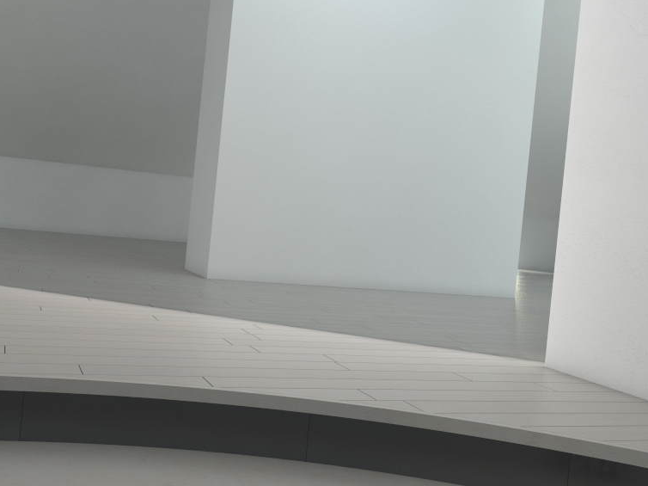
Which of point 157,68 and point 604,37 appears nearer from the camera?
point 604,37

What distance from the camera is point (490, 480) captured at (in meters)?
2.06

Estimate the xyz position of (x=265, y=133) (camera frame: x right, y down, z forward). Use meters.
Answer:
(-0.42, -0.79, 5.51)

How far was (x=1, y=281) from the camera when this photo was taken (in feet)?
13.2

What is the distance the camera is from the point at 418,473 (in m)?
2.09

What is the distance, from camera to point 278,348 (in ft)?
9.38

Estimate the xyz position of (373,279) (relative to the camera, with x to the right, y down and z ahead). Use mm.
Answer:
(380, 285, 5938)

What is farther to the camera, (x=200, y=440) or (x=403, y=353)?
(x=403, y=353)

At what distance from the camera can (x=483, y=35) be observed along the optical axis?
6.19 meters

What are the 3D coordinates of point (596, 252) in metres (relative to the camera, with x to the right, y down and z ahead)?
(1.01, 0.03, 2.89)

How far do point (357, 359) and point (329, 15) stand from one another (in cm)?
355

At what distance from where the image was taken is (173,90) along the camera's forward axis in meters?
8.99

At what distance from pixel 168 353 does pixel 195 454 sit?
0.54 m

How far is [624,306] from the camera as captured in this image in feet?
9.01

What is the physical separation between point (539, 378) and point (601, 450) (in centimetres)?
83

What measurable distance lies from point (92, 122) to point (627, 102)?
25.0 feet

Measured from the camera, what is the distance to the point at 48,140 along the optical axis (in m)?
9.37

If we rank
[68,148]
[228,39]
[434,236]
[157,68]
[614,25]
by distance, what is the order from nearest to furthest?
1. [614,25]
2. [228,39]
3. [434,236]
4. [157,68]
5. [68,148]

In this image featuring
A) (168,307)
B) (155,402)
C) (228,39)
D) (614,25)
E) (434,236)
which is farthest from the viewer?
(434,236)

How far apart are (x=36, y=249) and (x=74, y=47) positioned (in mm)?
2741

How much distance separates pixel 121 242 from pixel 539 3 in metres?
5.33

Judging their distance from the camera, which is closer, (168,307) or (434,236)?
(168,307)

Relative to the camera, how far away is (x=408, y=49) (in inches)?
233
